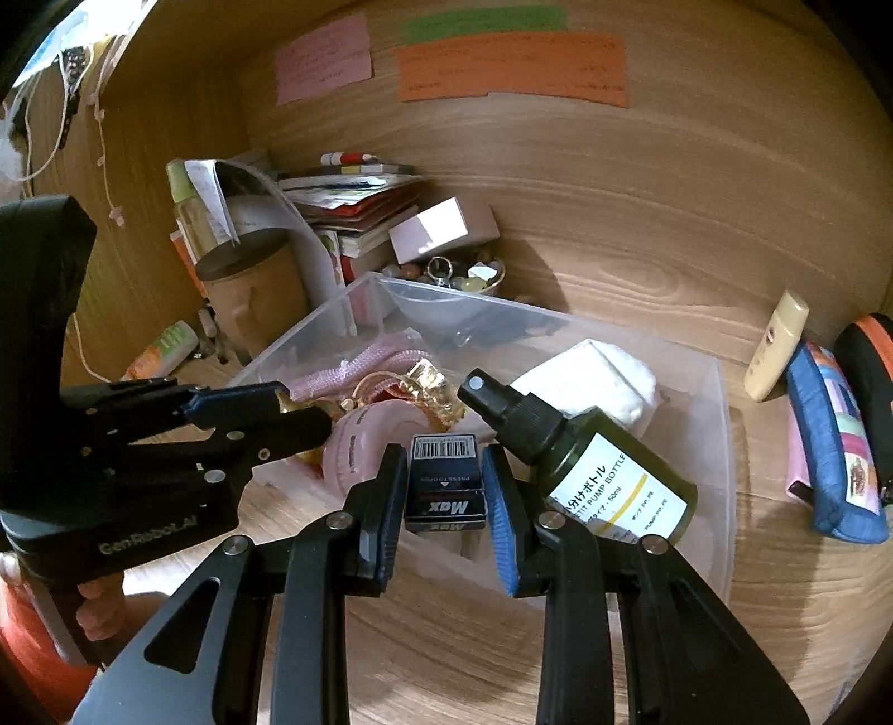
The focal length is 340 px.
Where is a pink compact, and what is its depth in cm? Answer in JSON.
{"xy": [355, 446], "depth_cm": 13.6}
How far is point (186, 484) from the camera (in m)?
0.072
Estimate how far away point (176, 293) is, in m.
0.335
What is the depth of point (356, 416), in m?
0.148
